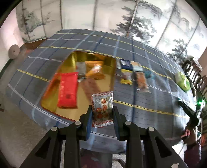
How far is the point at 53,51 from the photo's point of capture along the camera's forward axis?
34.3 centimetres

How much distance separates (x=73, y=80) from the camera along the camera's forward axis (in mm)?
235

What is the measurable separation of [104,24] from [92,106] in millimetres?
1143

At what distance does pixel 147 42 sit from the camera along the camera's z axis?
2.966 ft

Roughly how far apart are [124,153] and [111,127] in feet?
0.31

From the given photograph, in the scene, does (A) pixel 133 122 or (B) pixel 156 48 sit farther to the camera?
(B) pixel 156 48

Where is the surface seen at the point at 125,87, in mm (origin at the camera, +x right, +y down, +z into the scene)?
(81, -3, 278)

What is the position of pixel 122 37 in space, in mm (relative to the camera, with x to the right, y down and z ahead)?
(154, -395, 525)

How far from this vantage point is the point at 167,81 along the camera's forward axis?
338 mm

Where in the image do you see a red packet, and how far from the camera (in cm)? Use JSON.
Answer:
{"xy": [68, 90], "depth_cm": 22.2}

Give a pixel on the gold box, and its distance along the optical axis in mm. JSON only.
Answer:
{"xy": [110, 72], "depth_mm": 303}

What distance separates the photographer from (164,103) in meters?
0.26

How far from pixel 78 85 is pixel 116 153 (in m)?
0.24

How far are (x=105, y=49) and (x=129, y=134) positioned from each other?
1.343 feet

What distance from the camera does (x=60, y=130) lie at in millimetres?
69

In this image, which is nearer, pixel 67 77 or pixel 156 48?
pixel 67 77

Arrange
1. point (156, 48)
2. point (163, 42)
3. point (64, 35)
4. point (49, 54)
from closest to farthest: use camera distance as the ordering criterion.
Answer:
1. point (49, 54)
2. point (64, 35)
3. point (163, 42)
4. point (156, 48)

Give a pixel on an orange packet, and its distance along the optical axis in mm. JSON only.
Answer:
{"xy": [95, 70], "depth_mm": 261}

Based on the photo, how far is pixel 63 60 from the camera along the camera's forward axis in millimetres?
312

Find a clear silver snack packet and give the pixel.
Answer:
(103, 103)

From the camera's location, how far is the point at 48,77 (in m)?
0.26
